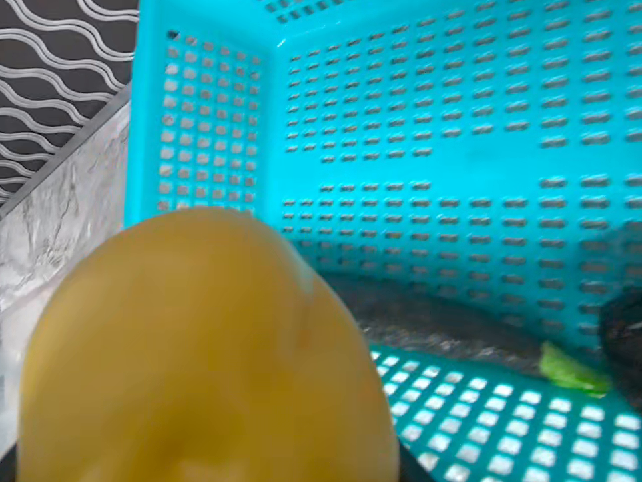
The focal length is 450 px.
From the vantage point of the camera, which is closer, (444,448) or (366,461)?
(366,461)

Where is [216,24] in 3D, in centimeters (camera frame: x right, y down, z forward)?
(-7.2, -14.1, 29.2)

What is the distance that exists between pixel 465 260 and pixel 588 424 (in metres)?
0.083

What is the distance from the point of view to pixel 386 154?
0.290 meters

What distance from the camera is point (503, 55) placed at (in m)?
0.259

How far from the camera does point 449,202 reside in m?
0.273

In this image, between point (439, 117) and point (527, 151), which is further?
point (439, 117)

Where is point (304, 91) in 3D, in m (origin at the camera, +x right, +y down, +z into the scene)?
(-0.014, -0.101, 0.321)

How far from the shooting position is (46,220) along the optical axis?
526 millimetres

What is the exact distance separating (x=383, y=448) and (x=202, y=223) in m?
0.045

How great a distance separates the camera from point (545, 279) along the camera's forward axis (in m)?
0.251

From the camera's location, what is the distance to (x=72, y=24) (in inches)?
14.72

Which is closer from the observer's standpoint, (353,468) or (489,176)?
(353,468)

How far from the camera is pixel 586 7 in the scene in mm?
242

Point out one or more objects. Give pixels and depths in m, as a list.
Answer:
- yellow-brown toy potato (206, 405): 0.064 m

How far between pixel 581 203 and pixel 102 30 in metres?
0.404

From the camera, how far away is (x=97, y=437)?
6.1 cm

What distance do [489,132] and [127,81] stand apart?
1.281 ft
